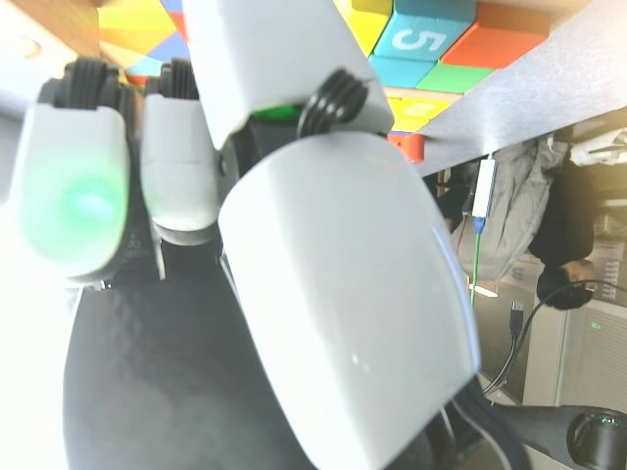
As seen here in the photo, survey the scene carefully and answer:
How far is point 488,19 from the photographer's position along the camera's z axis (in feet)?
0.354

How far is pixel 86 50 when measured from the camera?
139 millimetres

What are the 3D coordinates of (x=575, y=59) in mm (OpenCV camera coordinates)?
(172, -129, 193)

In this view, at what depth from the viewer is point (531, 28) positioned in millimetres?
110

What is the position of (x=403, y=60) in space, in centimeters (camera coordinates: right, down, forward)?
(3.9, -8.6, 13.7)

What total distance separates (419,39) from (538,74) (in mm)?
162

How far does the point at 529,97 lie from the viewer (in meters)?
0.256

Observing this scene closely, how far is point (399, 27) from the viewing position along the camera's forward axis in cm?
11.3

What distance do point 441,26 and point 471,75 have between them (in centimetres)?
4.7

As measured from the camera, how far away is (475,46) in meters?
0.121

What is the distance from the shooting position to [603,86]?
0.227 meters

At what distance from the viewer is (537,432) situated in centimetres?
45.4

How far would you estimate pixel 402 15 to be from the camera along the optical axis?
10.5 centimetres

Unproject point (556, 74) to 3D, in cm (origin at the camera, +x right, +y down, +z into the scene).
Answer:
(17.6, -13.0, 21.5)
